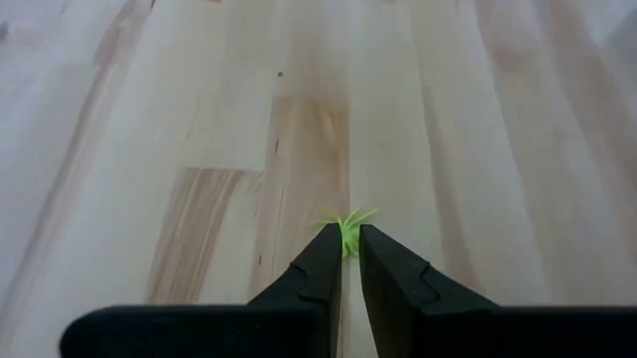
Say whether the tiny yellow-green spidery decoration near (350, 224) is less than 10 centimeters from the pincer tips. Reply YES or NO. YES.
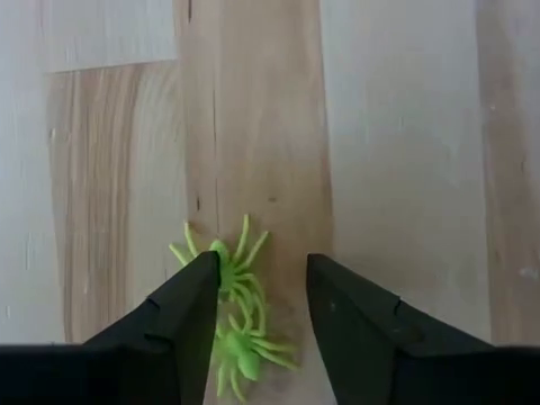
Say whether the green spider near (242, 347) is less than 1.2 centimeters from the pincer tips. Reply YES or NO. NO.
